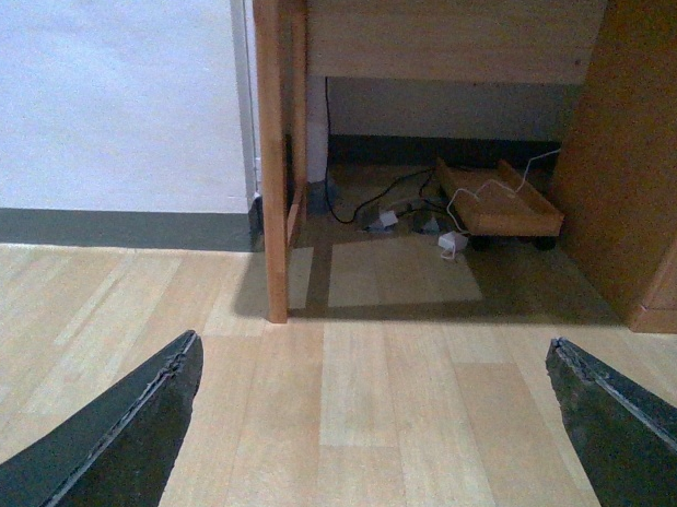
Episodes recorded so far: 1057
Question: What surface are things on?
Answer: A pale wood-look floor

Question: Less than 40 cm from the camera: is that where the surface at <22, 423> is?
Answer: No.

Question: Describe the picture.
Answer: A low view across a pale wood-look floor shows the underside of a wooden desk, with cables, plugs and a small wheeled wooden platform beneath it, and dark gripper fingers at the edges.

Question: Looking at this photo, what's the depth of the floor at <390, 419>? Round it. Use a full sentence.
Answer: The camera is separated from the floor at <390, 419> by 70 cm.

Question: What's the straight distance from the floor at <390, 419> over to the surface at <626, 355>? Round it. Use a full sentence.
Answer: Measured point to point, the floor at <390, 419> and the surface at <626, 355> are 51 cm apart.

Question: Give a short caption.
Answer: Wooden desk above a pale floor

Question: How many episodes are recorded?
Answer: 1057 episodes

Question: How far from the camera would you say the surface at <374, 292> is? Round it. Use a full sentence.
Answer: Judging by eye, the surface at <374, 292> is 101 cm from the camera.

